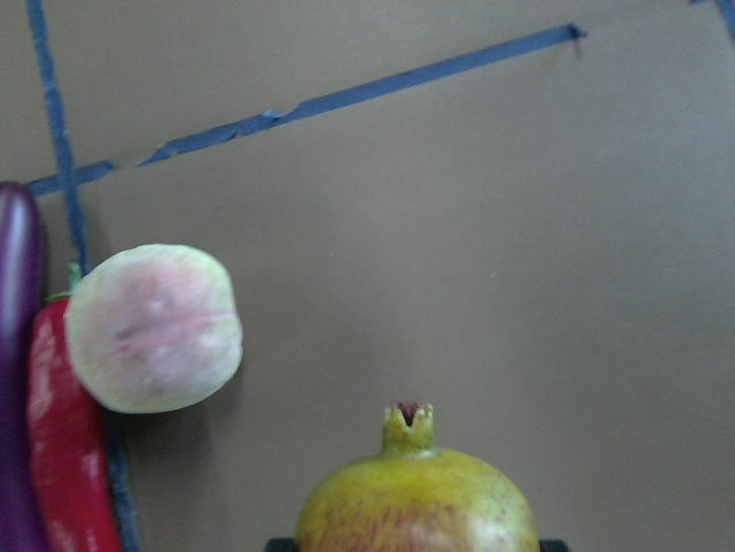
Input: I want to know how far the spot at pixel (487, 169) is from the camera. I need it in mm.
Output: 300
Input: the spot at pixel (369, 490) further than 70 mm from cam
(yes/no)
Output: Yes
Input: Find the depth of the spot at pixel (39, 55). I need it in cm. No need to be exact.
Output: 32
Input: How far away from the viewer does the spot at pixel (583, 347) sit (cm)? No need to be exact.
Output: 28
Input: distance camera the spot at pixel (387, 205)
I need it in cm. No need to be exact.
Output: 30
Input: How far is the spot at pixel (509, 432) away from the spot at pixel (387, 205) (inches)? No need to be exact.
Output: 5
